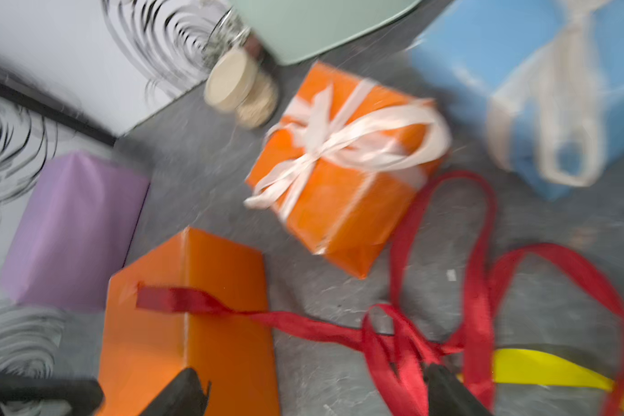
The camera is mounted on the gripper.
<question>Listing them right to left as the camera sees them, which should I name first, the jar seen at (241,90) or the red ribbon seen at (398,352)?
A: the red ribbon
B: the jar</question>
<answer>A</answer>
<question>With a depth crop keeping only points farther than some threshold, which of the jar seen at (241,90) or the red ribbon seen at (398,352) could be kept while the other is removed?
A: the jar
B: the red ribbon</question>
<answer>A</answer>
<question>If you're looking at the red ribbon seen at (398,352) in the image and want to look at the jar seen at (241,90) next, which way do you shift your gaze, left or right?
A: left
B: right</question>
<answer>A</answer>
